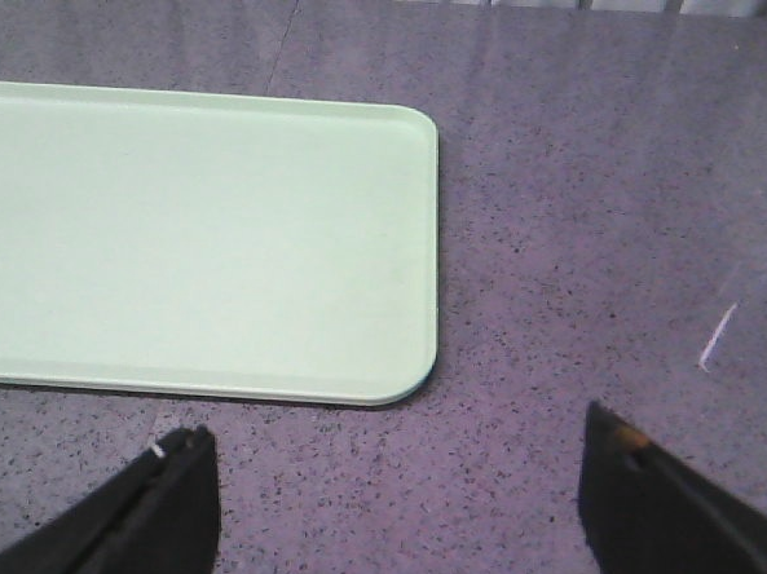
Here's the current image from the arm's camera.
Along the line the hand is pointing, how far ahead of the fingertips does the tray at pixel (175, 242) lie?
Approximately 269 mm
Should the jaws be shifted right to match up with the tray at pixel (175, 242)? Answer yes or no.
No
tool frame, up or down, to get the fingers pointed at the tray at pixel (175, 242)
Down
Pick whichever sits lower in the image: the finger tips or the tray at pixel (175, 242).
The finger tips
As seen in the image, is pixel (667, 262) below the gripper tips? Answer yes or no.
No
